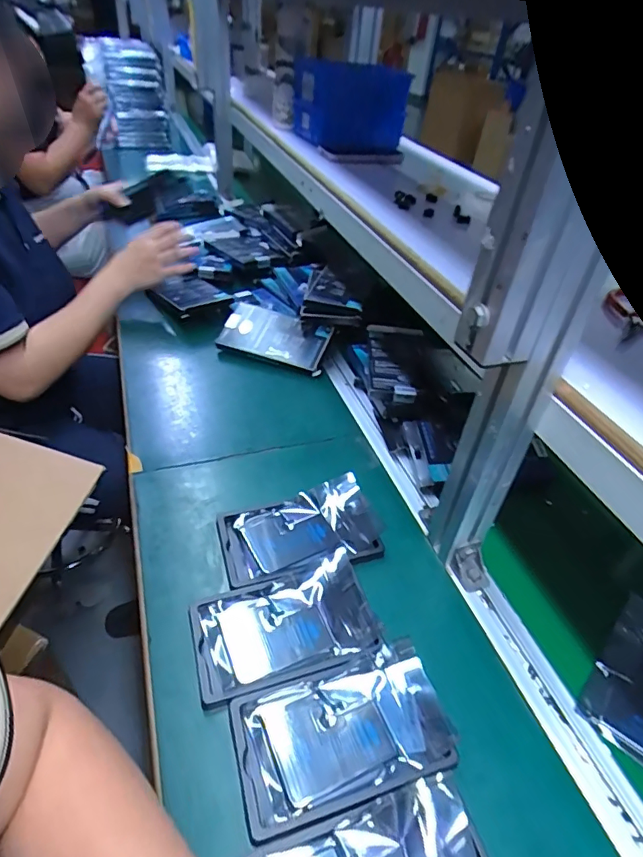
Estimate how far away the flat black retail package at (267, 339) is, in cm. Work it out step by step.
Opposite edges: (224, 323), (324, 353)
True size ≈ 16.7 cm
Apparent size = √((324 − 224)² + (353 − 323)²) = 104 px
Focal length ≈ 490 px
Depth = focal length × true size / apparent size = 490 × 16.7 / 104 = 78.7 cm
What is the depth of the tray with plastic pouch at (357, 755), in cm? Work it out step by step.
Opposite edges: (239, 775), (437, 696)
True size ≈ 16.7 cm
Apparent size = √((437 − 239)² + (775 − 696)²) = 213 px
Depth = focal length × true size / apparent size = 490 × 16.7 / 213 = 38.4 cm
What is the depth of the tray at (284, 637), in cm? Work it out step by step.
Opposite edges: (196, 667), (366, 598)
True size ≈ 16.5 cm
Apparent size = √((366 − 196)² + (667 − 598)²) = 183 px
Depth = focal length × true size / apparent size = 490 × 16.5 / 183 = 44.2 cm
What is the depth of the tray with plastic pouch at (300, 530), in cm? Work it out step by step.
Opposite edges: (224, 563), (372, 512)
True size ≈ 16.5 cm
Apparent size = √((372 − 224)² + (563 − 512)²) = 157 px
Depth = focal length × true size / apparent size = 490 × 16.5 / 157 = 51.5 cm
